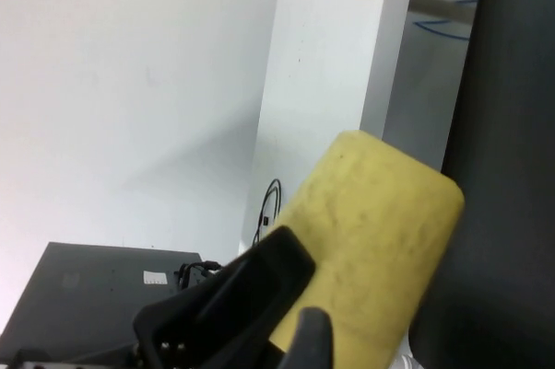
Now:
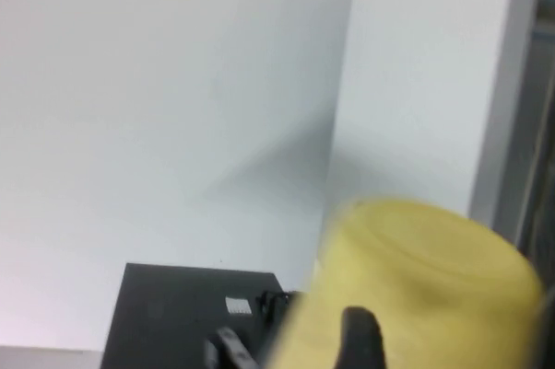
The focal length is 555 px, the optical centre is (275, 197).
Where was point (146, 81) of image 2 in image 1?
[60, 69]
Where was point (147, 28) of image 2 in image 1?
[62, 18]
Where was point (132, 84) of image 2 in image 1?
[46, 71]
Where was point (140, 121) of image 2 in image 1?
[54, 108]
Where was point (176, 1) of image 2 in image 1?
out of view
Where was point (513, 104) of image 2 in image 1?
[381, 87]
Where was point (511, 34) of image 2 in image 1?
[378, 23]
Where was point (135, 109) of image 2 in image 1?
[49, 96]
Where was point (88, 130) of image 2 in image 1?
[1, 115]
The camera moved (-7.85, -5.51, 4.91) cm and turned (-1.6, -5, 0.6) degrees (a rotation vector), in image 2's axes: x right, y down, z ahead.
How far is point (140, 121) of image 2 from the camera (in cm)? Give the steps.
Same point in image 1: (54, 108)
Lens distortion: small
With the camera's turn undone = (54, 108) rotated by (1.6, 5, -0.6) degrees = (107, 97)
Disparity in x = 107 - 140 = -33 px
Pixels from centre = 107 - 275 = -168 px
Depth = (focal length · move right - pixels from centre · move ahead) / disparity = (555 · (-7.85) - (-168) · 4.91) / (-33) = (-4356.75 - (-824.88)) / (-33) = -3531.87 / (-33) = 107.0 cm
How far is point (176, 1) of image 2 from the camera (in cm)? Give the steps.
Same point in image 1: out of view, so can't triangulate
Depth by eye ≈ 104.4 cm
